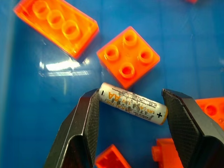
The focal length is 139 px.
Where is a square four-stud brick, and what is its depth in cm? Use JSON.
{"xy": [127, 56], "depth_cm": 9.6}
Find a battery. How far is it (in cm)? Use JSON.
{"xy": [132, 108], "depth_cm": 9.5}
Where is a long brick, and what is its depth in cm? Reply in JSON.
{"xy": [56, 26], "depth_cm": 9.8}
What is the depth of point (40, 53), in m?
0.111
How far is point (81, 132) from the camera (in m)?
0.061
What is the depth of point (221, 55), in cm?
11.3
